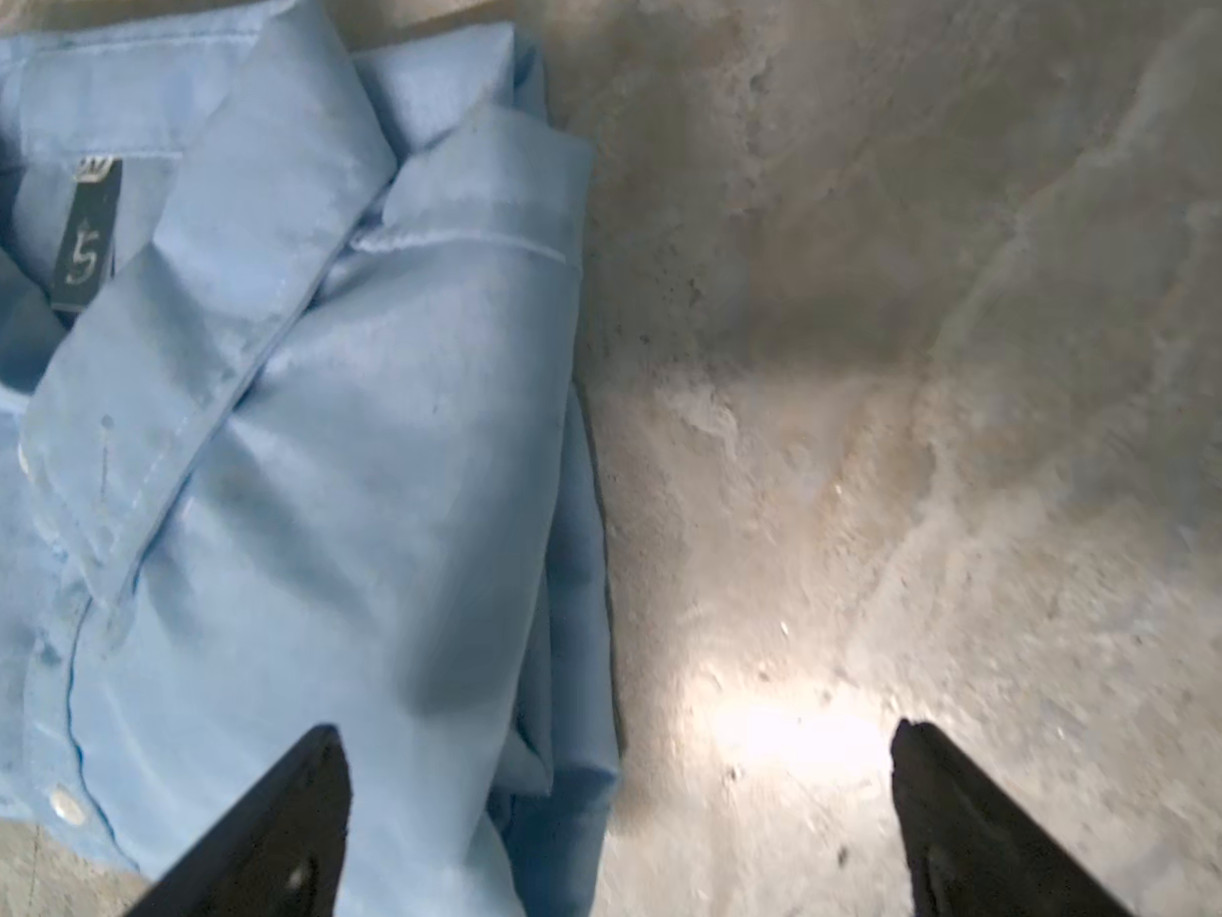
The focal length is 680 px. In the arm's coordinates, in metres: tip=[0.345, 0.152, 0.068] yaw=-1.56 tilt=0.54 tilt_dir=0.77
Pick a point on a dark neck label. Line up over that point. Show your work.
Dark neck label: pixel (86, 243)
Going straight down, the gripper lands at: (712, 588)
Offset right in the image: about -0.160 m
Offset up in the image: about 0.076 m
Image right, in the arm's axes = (cos(yaw), sin(yaw)) = (cos(-1.56), sin(-1.56)) = (0.011, -1.000)
Image up, in the arm's axes = (-sin(yaw), cos(yaw)) = (1.000, 0.011)
Move = offset right * image right + offset up * image up = -0.160 * (0.011, -1.000) + 0.076 * (1.000, 0.011) = (0.074, 0.161) m
New position = tip + move = (0.345, 0.152) + (0.074, 0.161) = (0.419, 0.313) m
Distance to move = sqrt(0.074^2 + 0.161^2) = 0.177 m
Already lined up (within 0.02 m)? 0.177 >= 0.02, so no
